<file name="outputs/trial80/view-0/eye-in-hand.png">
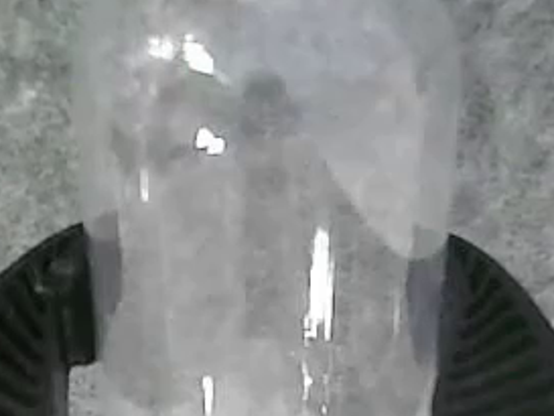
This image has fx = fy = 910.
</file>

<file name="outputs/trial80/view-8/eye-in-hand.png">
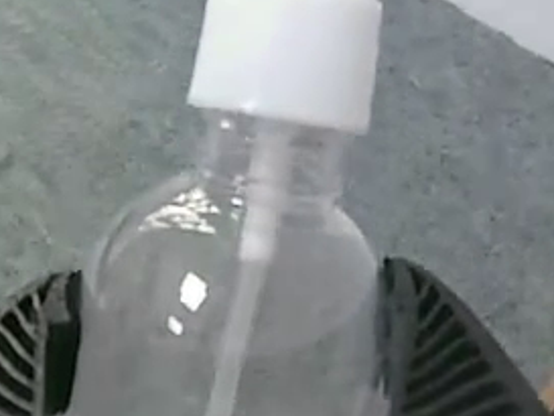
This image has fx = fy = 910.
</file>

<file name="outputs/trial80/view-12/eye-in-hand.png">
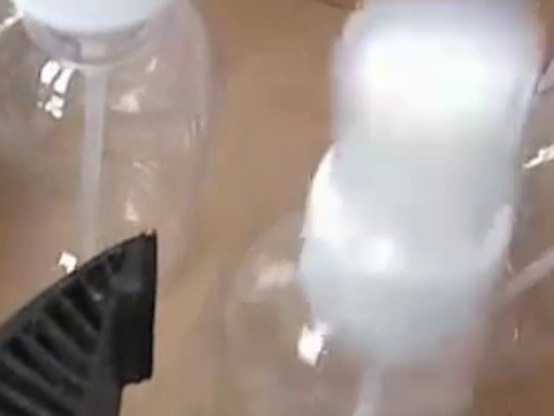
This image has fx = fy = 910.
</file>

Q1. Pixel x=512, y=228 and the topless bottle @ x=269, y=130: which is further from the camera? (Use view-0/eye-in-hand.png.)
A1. pixel x=512, y=228

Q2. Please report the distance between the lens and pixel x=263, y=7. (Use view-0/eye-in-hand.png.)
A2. 117 mm

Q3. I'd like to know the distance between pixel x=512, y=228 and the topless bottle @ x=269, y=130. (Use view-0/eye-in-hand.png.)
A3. 46 mm

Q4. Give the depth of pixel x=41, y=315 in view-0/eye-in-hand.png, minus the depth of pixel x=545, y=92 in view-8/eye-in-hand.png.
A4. -489 mm

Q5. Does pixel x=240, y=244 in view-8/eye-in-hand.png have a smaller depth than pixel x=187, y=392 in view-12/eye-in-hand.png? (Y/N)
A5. Y

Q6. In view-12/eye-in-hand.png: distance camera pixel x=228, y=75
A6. 309 mm

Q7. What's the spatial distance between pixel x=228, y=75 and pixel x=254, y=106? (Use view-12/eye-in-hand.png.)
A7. 14 mm

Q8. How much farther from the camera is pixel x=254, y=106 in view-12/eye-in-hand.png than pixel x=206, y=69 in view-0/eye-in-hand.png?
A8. 185 mm

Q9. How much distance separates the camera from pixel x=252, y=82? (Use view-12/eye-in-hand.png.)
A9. 309 mm

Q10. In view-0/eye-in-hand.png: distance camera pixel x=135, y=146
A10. 126 mm

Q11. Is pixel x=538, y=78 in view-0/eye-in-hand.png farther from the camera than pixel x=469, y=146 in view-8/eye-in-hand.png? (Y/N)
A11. N

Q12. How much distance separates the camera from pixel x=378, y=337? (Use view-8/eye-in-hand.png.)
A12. 128 mm

